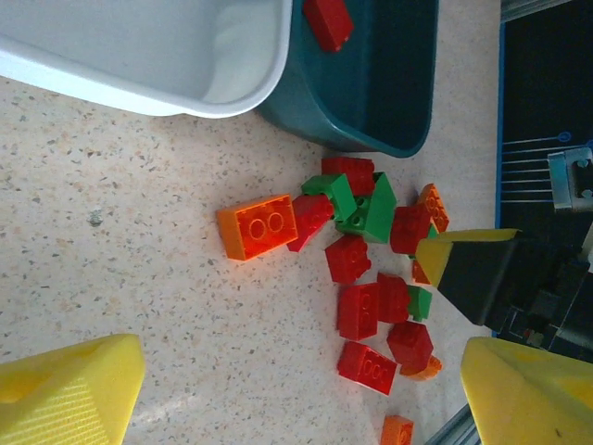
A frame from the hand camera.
Question: depth from camera for the white plastic tray seen at x=110, y=82
Answer: about 12.4 centimeters

Question: hey which is further back, point x=44, y=272 or point x=322, y=371
Answer: point x=322, y=371

Question: Measure the straight-line distance from the teal tray seen at x=389, y=74 to the white plastic tray seen at x=110, y=82.
Answer: about 25.8 centimeters

Question: Any idea how far point x=306, y=426 is from point x=302, y=74?
Answer: about 26.9 centimeters

